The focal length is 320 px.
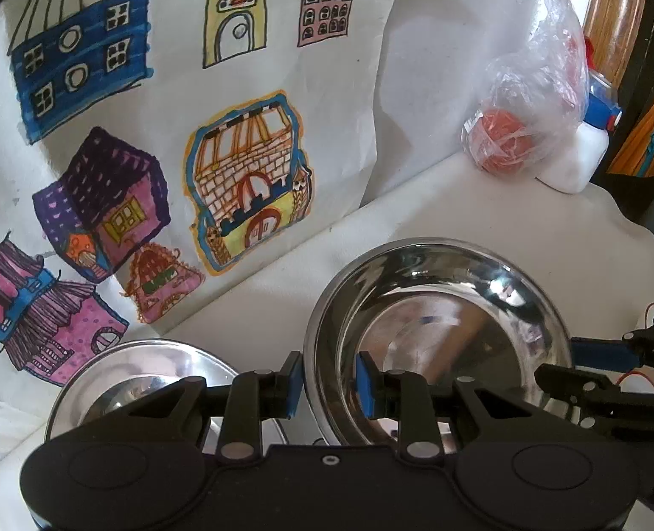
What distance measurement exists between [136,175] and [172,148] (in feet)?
0.067

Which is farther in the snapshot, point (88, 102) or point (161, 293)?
point (161, 293)

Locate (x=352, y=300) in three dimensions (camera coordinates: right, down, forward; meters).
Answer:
(0.014, 0.019, 0.172)

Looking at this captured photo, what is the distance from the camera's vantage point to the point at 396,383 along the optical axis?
0.314ft

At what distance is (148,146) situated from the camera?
0.370 ft

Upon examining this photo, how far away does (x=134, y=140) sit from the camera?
0.106 m

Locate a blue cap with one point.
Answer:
(597, 111)

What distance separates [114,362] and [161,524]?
0.510 feet

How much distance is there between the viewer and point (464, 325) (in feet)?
0.593

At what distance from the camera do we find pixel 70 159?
0.087 metres

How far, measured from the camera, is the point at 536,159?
27.8 cm

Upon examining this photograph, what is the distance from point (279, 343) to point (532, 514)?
0.548 feet

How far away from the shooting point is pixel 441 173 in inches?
11.62

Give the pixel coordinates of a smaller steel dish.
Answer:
[136, 381]

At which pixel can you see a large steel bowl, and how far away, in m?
[438,326], 0.181 m

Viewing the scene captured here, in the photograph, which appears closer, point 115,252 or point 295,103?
point 115,252

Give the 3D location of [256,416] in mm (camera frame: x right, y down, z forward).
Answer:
(-18, 37, 71)

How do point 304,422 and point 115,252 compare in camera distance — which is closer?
point 115,252

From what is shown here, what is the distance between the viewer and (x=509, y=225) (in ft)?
0.849

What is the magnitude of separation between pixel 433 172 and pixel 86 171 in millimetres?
287
